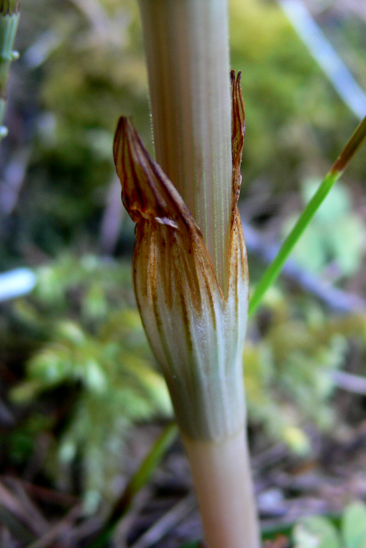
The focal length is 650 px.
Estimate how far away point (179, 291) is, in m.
0.03
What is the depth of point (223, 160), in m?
0.03
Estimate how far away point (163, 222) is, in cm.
3.1
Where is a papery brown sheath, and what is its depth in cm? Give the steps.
Pixel: (187, 288)
Edge pixels: (127, 118), (215, 439)
Size in pixels = √((215 − 127)² + (439 − 118)²) = 333 px
Real size ≈ 1.7 cm
Depth = focal length × real size ÷ size in pixels = 650 × 1.7 ÷ 333 = 3.3 cm
